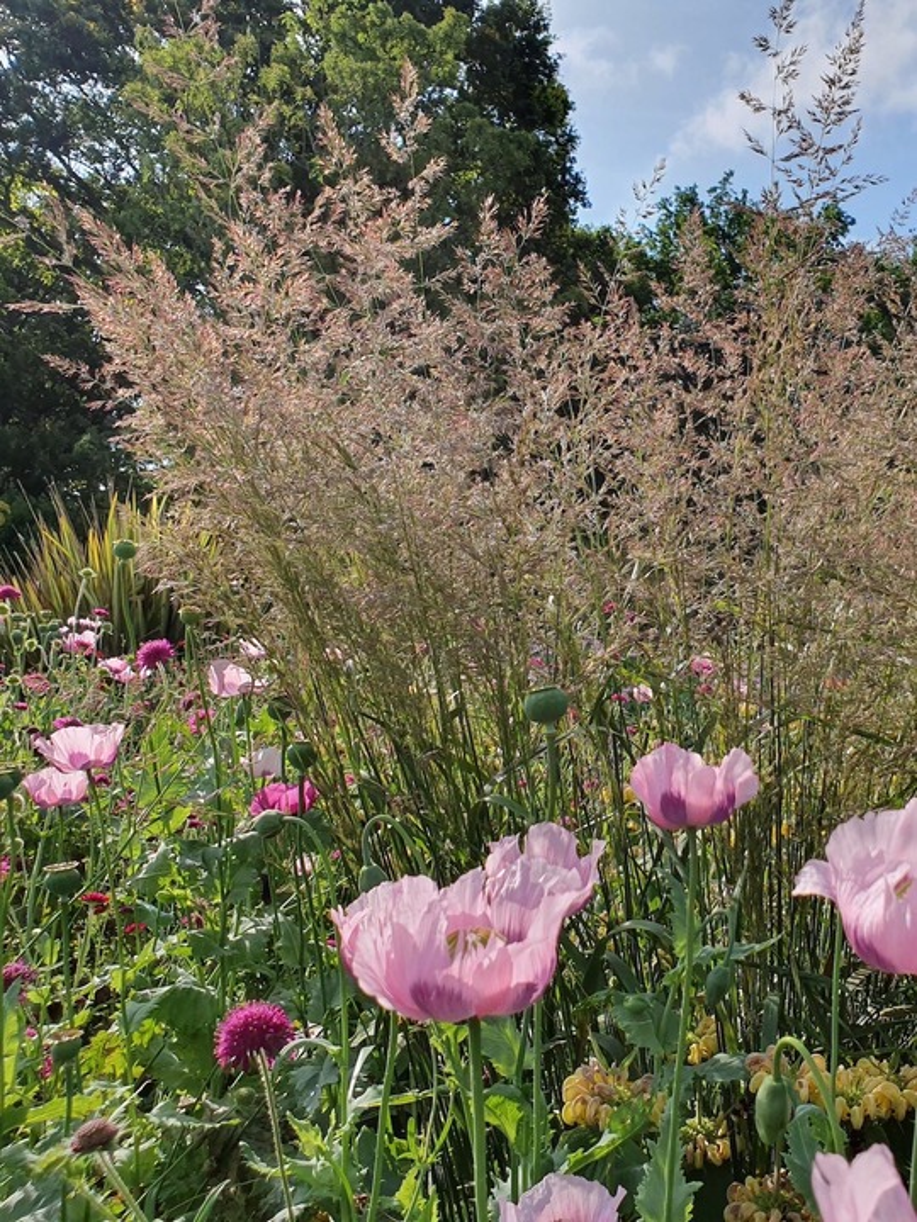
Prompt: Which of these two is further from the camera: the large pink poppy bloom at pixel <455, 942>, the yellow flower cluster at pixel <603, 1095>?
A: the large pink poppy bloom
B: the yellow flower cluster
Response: B

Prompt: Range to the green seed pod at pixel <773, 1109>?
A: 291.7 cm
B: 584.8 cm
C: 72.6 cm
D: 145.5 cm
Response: C

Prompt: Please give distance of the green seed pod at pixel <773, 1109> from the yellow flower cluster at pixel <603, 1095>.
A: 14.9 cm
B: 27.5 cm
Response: B

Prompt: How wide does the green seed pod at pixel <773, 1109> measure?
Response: 1.6 cm

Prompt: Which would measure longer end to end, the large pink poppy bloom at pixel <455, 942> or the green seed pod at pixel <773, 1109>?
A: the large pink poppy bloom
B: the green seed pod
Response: A

